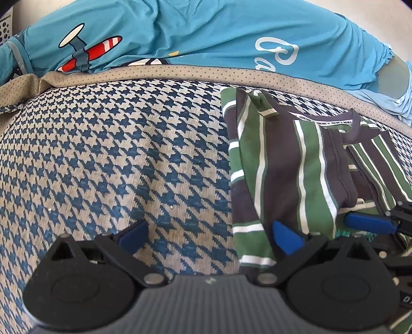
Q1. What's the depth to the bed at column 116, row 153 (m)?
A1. That's 0.190 m.

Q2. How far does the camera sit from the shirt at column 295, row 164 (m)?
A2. Somewhere near 0.188 m.

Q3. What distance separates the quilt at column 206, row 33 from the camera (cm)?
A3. Somewhere near 25.1 cm.

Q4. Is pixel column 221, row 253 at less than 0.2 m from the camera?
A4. yes

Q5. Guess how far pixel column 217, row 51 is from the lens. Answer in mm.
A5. Looks like 270 mm.

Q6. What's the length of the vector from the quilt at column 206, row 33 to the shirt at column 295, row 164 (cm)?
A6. I'd say 25.2 cm.

